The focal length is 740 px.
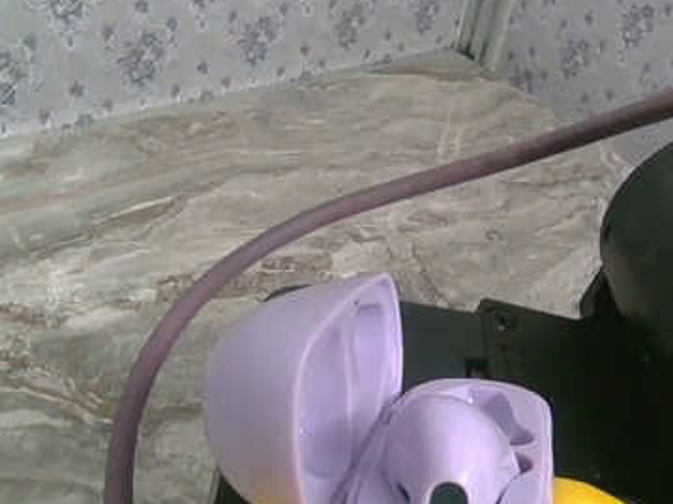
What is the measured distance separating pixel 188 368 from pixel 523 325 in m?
0.300

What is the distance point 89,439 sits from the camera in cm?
39.2

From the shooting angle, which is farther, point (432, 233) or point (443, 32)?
point (443, 32)

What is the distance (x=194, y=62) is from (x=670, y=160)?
59.1 centimetres

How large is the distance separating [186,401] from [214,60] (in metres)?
0.385

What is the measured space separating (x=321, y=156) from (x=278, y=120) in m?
0.064

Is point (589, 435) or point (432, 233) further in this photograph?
point (432, 233)

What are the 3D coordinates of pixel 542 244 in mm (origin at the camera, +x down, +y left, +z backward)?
(-6, -166, -580)

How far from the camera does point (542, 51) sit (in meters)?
0.856

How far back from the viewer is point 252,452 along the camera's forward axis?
6.8 cm

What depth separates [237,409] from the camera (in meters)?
0.070

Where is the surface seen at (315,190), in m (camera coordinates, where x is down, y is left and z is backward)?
(-0.049, 0.015, -0.594)

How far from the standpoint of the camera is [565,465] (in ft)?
0.453

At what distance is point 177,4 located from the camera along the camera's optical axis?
64.5 centimetres

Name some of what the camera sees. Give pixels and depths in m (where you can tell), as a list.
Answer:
- purple cable [269, 240]
- case lid [299, 398]: 0.066 m
- seated lavender earbud [458, 454]: 0.067 m

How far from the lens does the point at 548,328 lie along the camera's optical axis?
6.71 inches

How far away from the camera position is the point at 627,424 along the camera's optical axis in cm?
15.1
